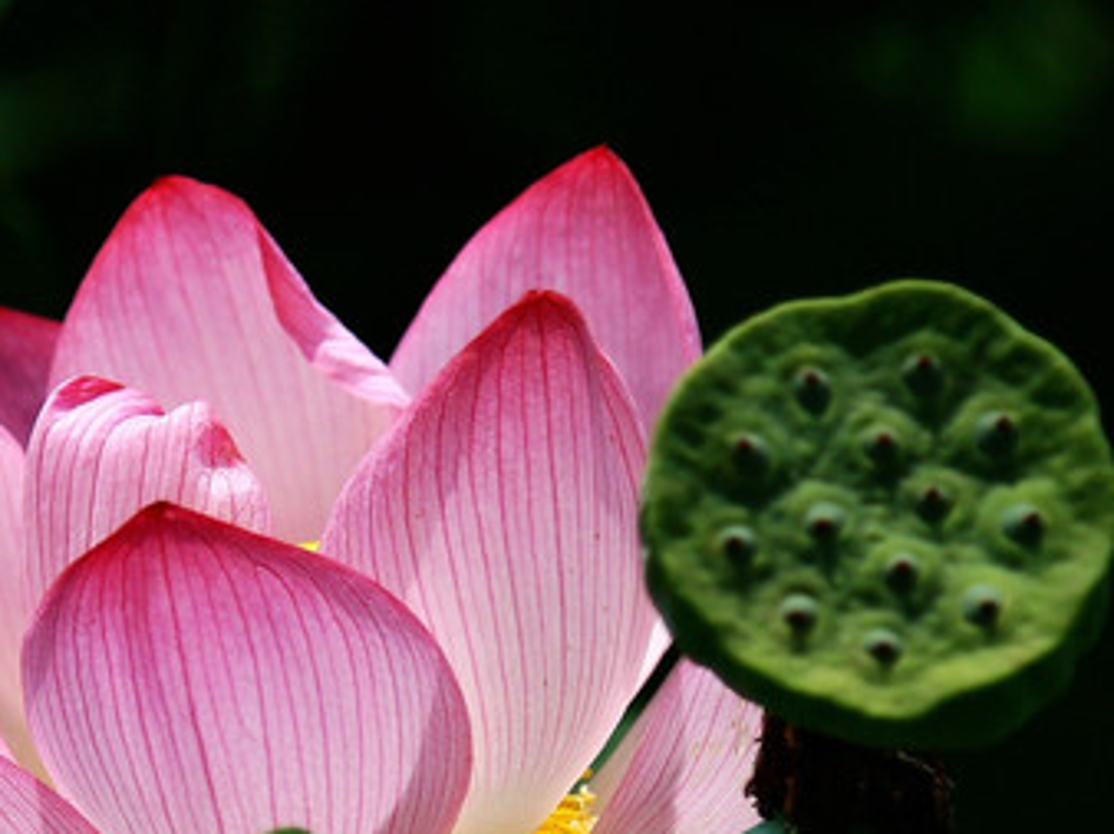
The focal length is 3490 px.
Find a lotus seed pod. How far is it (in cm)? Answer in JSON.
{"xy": [884, 515], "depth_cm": 57.0}
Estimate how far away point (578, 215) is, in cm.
77.4
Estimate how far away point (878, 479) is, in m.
0.571
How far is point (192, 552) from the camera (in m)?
0.644
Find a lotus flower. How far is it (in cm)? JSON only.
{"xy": [255, 595], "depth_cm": 64.3}
